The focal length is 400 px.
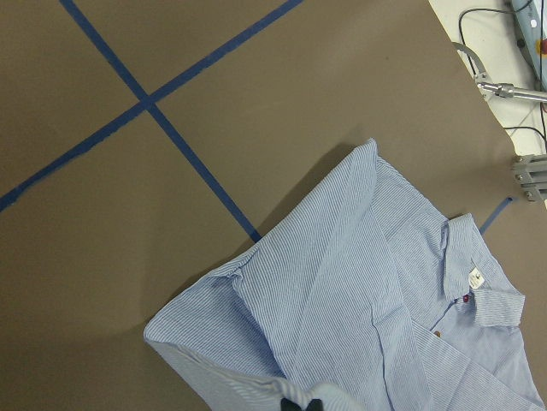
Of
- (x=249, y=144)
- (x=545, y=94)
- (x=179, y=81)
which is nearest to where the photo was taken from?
(x=179, y=81)

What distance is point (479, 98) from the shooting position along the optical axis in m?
0.579

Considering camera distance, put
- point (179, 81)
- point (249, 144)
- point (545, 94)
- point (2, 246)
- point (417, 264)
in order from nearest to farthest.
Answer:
point (2, 246) → point (179, 81) → point (249, 144) → point (417, 264) → point (545, 94)

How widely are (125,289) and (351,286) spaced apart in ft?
0.829

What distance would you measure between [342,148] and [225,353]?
0.266m

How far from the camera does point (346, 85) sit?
1.587 ft

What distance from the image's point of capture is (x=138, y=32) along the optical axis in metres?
0.384

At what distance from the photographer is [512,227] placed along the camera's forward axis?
1.966ft

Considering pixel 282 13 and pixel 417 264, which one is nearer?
pixel 282 13

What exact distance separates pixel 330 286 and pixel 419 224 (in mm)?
157

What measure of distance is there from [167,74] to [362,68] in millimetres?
241

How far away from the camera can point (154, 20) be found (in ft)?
1.281

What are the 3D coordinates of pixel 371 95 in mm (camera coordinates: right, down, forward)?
(122, -141, 499)

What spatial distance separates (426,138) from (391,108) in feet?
0.222

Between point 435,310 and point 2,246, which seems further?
point 435,310

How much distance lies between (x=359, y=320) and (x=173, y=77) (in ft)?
1.107

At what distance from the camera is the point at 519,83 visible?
780 mm

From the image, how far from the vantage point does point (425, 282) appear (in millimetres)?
522

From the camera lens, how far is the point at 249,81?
0.430m

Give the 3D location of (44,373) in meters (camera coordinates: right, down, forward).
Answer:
(-0.197, 0.142, 0.338)

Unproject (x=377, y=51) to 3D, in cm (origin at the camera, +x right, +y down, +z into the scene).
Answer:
(13.1, -19.8, 50.5)

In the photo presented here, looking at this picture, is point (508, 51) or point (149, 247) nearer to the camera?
point (149, 247)

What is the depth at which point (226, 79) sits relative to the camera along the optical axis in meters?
0.419
